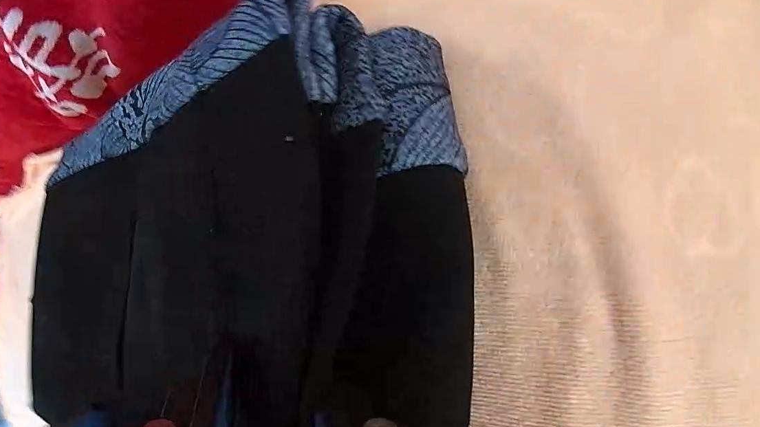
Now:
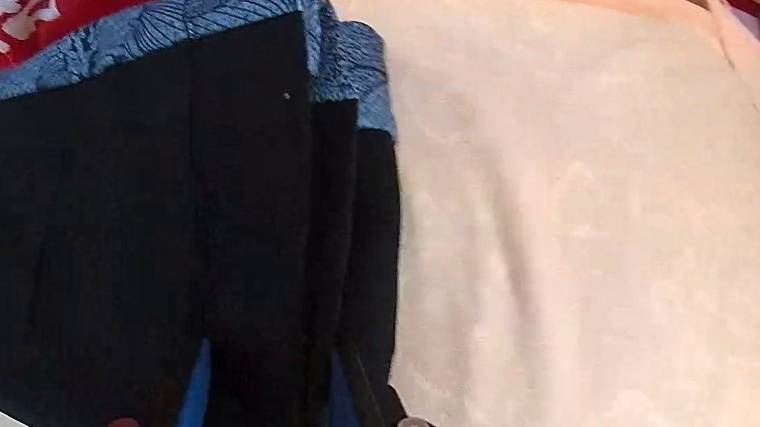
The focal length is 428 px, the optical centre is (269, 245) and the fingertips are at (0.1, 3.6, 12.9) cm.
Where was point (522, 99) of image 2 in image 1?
[611, 77]
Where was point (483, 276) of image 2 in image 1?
[579, 321]
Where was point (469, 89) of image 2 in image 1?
[545, 77]
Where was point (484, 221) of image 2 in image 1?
[581, 249]
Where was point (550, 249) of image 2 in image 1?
[663, 279]
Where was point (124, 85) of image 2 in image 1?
[166, 146]
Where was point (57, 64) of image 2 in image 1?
[116, 133]
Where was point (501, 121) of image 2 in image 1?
[587, 111]
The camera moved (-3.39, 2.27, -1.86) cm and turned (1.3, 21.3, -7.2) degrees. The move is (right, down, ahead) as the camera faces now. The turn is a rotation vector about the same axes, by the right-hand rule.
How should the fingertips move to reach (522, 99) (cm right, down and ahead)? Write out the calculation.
In image 1: (611, 77)
Lens distortion: too large to triangulate
Depth ~ 15.1 cm
Right of the camera ~ 10.7 cm
Down from the camera ~ -6.2 cm
Offset = (right, down, depth) - fingertips = (10.7, -6.2, 15.1) - (0.1, 3.6, 12.9) = (10.6, -9.8, 2.2) cm
Between the fingers? no
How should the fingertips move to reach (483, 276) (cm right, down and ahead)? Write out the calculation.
In image 1: (579, 321)
Lens distortion: too large to triangulate
Depth ~ 14.6 cm
Right of the camera ~ 8.0 cm
Down from the camera ~ 1.1 cm
Offset = (right, down, depth) - fingertips = (8.0, 1.1, 14.6) - (0.1, 3.6, 12.9) = (7.9, -2.5, 1.7) cm
Between the fingers? no
